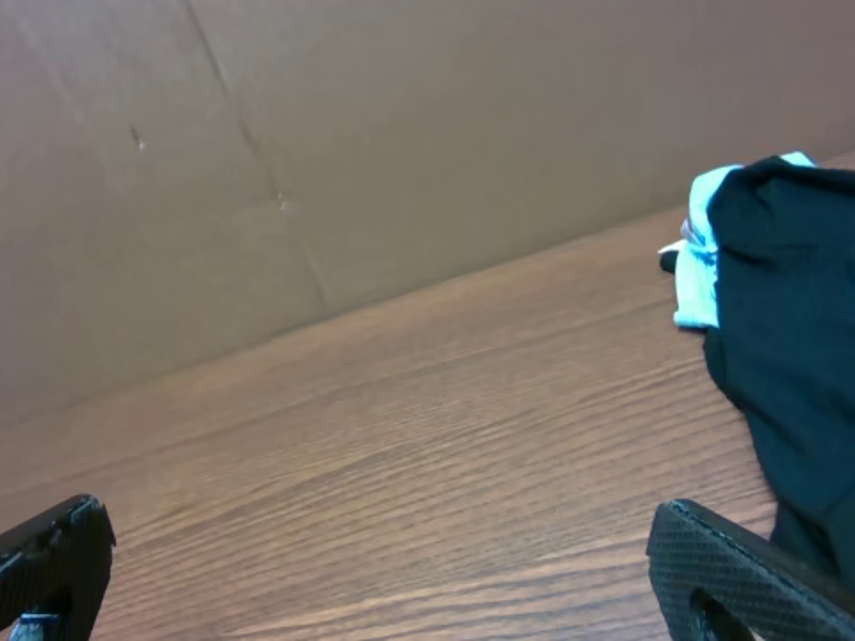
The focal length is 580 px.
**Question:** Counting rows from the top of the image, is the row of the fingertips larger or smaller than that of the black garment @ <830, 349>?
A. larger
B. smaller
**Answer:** A. larger

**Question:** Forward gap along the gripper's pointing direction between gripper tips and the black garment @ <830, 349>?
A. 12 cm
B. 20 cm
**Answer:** B. 20 cm

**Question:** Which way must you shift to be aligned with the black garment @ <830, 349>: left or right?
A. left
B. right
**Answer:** B. right

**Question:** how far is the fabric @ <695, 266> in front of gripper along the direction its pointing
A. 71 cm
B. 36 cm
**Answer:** B. 36 cm

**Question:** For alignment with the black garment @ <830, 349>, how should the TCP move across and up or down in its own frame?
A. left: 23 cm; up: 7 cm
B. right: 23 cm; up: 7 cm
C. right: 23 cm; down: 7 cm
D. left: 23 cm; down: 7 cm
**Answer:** C. right: 23 cm; down: 7 cm

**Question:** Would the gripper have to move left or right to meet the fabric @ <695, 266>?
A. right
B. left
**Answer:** A. right

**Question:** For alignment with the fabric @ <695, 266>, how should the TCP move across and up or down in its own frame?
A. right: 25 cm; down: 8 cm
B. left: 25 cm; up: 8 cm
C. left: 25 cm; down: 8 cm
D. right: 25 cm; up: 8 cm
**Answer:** A. right: 25 cm; down: 8 cm

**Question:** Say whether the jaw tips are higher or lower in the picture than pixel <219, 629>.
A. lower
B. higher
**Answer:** B. higher

